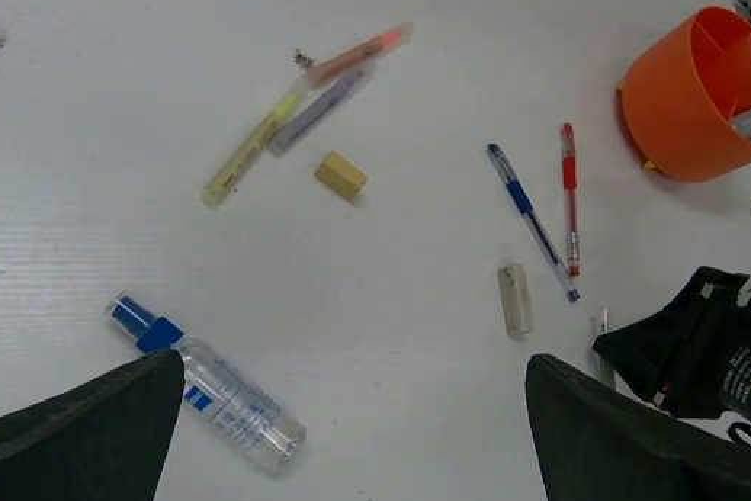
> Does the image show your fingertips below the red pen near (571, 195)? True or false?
true
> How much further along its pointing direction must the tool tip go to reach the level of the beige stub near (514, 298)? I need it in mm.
193
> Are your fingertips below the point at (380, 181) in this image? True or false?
true
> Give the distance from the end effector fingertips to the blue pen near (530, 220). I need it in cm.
36.5
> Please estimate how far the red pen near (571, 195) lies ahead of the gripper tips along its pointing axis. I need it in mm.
310
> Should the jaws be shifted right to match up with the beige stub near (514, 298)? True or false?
true
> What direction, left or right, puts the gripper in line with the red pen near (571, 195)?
right
